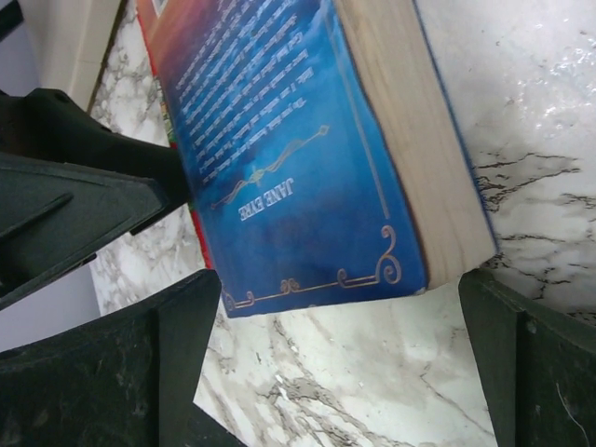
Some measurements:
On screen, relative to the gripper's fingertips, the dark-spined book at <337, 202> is higher.
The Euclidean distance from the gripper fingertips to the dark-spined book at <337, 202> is 3.4cm.
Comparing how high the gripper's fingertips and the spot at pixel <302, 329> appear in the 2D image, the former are higher.
